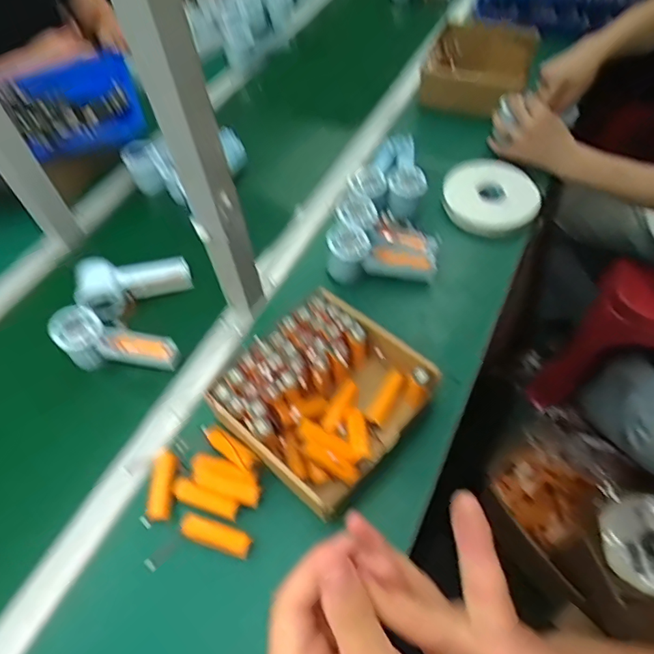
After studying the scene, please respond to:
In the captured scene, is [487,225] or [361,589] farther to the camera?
[487,225]

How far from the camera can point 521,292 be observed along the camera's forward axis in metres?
1.269

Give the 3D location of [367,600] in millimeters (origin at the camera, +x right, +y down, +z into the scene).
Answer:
(20, 138, 248)

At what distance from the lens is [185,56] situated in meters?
0.399

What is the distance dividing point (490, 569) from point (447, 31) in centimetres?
94.3

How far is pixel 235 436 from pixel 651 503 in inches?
33.27

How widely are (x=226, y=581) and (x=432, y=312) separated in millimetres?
405

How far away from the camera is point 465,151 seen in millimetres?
872

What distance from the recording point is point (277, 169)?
1249mm

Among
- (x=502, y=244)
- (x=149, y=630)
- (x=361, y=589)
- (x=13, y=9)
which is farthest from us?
(x=13, y=9)

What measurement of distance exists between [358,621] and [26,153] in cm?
71.8

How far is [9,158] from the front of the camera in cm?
66.0

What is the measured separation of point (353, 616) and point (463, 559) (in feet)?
0.204

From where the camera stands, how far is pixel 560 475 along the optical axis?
1128 mm

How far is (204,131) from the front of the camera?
45.9 cm

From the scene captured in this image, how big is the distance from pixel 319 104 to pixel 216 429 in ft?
4.261

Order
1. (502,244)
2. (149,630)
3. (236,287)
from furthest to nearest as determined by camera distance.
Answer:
(502,244) → (236,287) → (149,630)

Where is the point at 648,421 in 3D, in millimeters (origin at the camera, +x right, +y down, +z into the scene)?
(619, 183, 947)

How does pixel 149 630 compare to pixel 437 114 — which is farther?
pixel 437 114

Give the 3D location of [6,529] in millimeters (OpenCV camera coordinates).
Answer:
(-450, 284, 691)

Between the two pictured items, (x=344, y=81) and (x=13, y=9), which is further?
(x=344, y=81)

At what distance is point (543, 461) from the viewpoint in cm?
114.0

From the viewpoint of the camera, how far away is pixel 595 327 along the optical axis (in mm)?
1193
